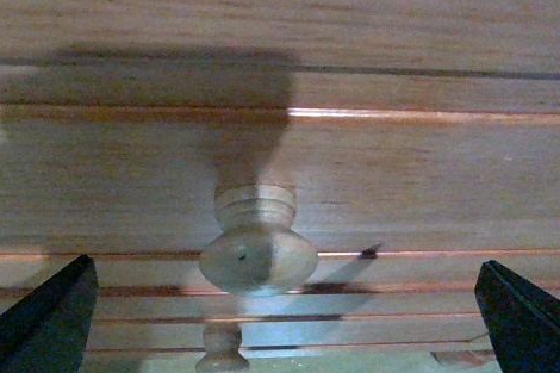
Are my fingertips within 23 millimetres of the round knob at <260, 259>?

Yes

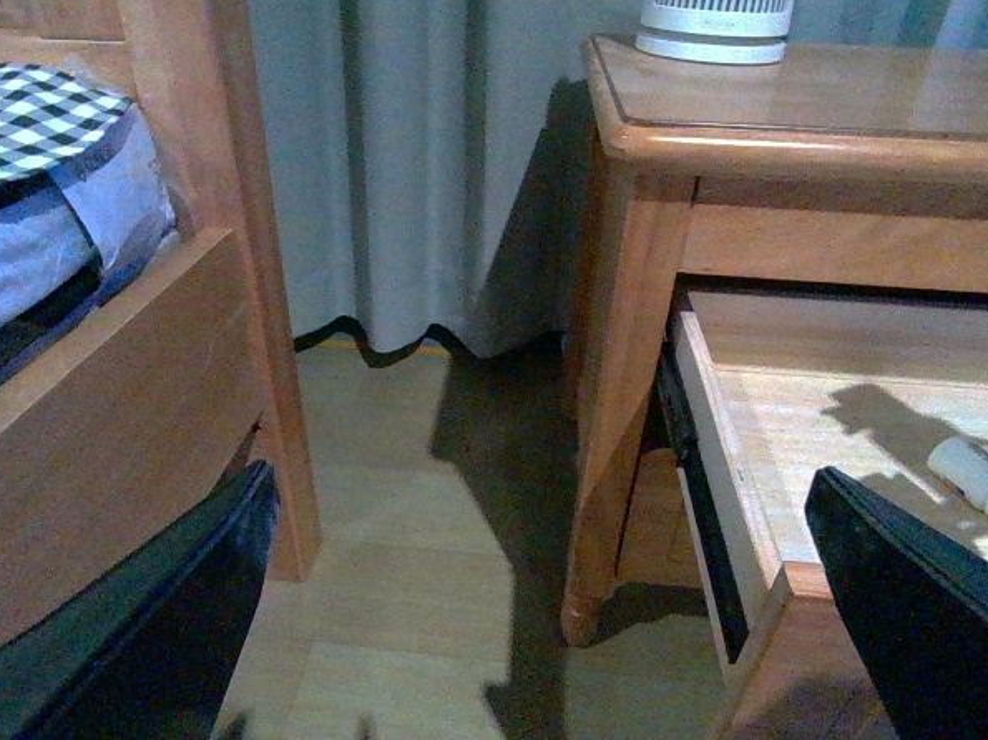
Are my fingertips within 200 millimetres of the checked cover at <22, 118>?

No

